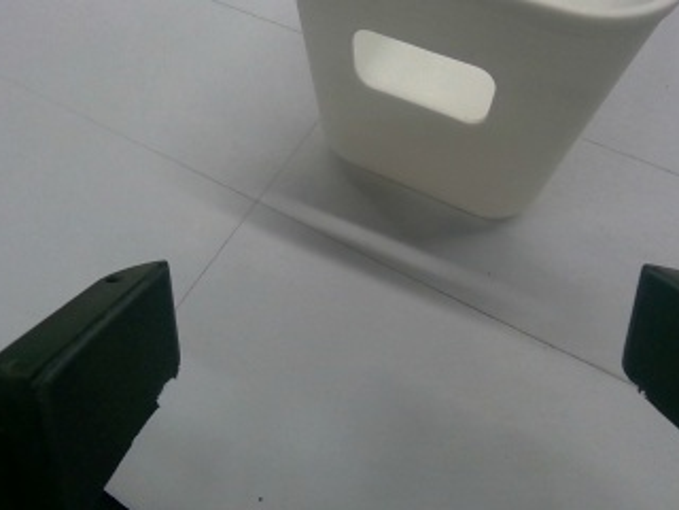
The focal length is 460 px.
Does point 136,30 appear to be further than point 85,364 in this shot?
Yes

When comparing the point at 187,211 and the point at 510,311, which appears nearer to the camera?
the point at 510,311

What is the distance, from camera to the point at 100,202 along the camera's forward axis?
0.191 meters

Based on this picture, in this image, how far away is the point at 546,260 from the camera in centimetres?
17.2

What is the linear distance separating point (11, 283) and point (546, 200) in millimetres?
210

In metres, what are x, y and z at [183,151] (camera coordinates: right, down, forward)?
(-0.067, -0.044, 0.201)

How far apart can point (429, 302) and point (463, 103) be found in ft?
0.310

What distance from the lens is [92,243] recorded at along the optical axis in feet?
0.602

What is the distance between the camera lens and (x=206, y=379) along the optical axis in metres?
0.159

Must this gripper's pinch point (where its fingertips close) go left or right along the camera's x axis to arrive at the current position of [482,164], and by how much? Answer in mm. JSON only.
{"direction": "right", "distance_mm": 33}

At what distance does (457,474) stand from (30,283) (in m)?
0.168

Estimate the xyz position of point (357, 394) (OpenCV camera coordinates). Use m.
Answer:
(0.006, 0.046, 0.154)

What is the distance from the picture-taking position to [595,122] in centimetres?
19.9

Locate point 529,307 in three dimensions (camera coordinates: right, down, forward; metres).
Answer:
(0.069, 0.019, 0.164)

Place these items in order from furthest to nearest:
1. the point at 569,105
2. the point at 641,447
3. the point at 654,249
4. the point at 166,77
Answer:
the point at 166,77
the point at 654,249
the point at 641,447
the point at 569,105

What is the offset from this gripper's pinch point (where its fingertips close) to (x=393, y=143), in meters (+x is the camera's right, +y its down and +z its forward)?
(0.006, -0.045, 0.047)

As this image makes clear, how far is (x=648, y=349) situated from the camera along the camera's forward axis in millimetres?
85

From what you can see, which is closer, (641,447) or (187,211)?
(641,447)

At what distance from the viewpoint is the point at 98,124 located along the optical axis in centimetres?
21.0

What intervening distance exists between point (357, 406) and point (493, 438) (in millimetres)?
45

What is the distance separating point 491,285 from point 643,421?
65 millimetres

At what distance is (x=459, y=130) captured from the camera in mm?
136

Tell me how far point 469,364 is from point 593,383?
0.041 meters

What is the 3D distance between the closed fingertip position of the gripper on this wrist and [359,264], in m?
0.063

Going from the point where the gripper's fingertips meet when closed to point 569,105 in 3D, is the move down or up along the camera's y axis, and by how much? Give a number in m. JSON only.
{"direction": "up", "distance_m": 0.044}

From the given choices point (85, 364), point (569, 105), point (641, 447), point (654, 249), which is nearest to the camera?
point (85, 364)

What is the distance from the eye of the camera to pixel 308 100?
0.210 m
